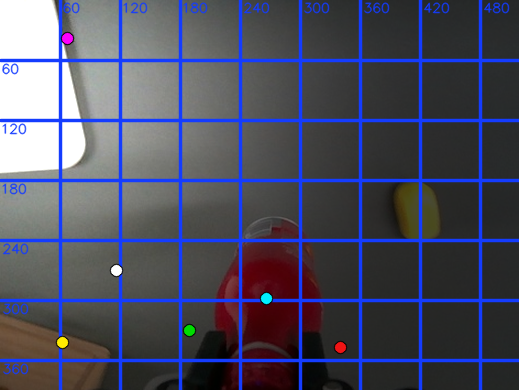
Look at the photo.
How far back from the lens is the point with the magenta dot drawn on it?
It's 19.1 inches away.
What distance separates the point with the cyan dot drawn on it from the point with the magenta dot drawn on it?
About 17.4 inches apart.
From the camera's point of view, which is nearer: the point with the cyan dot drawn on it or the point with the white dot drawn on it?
The point with the cyan dot drawn on it, it seems.
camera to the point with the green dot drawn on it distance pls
23.5 inches from the camera.
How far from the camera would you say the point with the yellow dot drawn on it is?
The camera is 23.0 inches from the point with the yellow dot drawn on it.
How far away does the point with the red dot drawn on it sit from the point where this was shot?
That's 23.9 inches.
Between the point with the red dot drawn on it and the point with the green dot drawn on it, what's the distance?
Around 8.6 inches.
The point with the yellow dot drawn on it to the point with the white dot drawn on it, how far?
About 5.1 inches, straight-line.
